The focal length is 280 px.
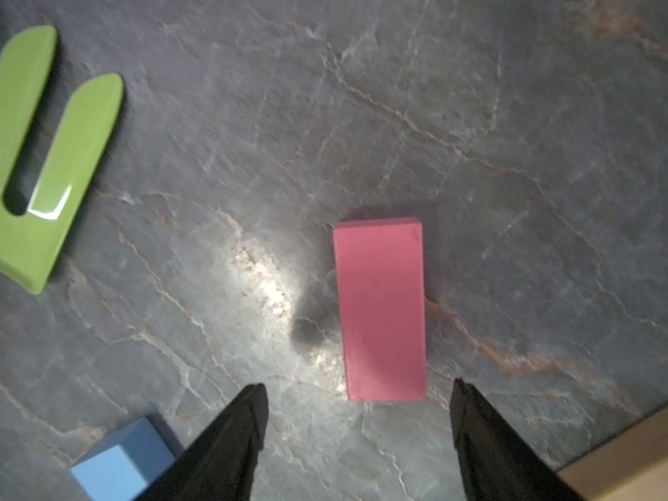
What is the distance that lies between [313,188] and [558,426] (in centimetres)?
13.2

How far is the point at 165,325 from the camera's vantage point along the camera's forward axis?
0.402 ft

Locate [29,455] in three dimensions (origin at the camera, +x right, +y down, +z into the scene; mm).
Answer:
(-147, 92, 150)

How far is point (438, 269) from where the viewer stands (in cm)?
10.2

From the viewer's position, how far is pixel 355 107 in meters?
0.09

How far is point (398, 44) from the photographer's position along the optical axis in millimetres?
88

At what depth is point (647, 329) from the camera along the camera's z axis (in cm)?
9.6

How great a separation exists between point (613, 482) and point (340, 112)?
0.534ft

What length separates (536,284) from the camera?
98 millimetres

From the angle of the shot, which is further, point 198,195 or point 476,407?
point 198,195

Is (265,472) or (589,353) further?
(265,472)

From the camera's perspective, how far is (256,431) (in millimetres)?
92

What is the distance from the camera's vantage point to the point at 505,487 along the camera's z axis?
62 mm

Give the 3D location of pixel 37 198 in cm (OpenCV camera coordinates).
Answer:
(-10.9, -1.8, 11.2)

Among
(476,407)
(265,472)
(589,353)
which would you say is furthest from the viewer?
(265,472)

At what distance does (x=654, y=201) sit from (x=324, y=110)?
116 mm

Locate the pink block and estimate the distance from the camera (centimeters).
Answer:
(380, 308), 9.3 centimeters

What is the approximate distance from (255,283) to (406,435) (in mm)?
87
